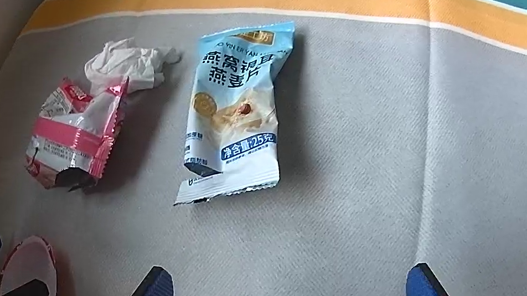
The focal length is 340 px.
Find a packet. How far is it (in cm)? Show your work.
Location: (232, 112)
Edges: (189, 108), (277, 117)
Span in the image = √((277 − 189)² + (117 − 108)²) = 88 px
True span ≈ 4.9 cm
Depth = focal length × true span / span in the image = 340 × 4.9 / 88 = 18.9 cm
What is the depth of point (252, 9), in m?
0.241
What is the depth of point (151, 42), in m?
0.244
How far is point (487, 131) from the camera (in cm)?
19.0
